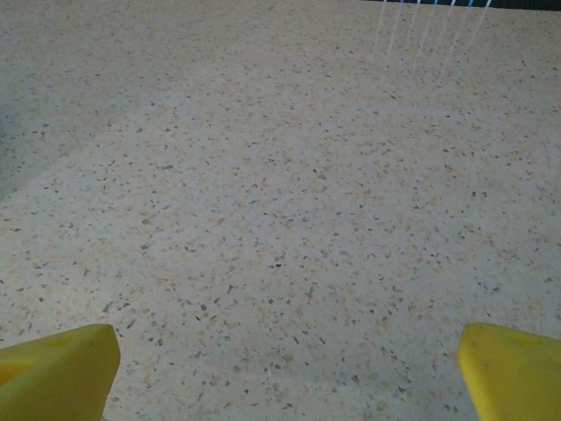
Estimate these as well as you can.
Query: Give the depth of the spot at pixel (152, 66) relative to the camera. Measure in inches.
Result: 11.9 inches
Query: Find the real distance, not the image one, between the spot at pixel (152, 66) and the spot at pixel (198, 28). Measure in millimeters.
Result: 76 millimeters
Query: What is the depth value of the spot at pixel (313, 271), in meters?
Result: 0.181 meters
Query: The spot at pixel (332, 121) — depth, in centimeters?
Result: 25.5 centimeters
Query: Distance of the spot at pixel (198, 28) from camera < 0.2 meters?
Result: no
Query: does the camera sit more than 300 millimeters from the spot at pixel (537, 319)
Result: no
